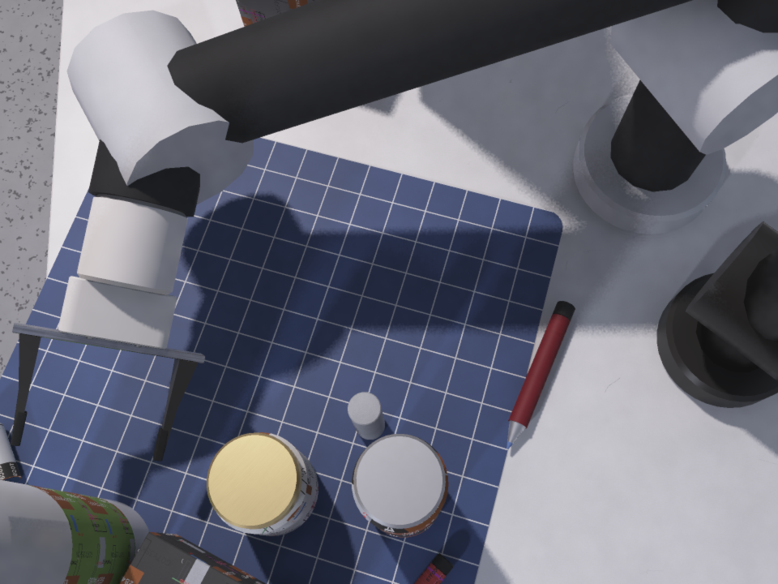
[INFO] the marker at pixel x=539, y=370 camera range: 65 cm
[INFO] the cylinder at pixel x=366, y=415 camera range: 58 cm
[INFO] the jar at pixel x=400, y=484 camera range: 50 cm
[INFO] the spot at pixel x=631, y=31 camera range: 55 cm
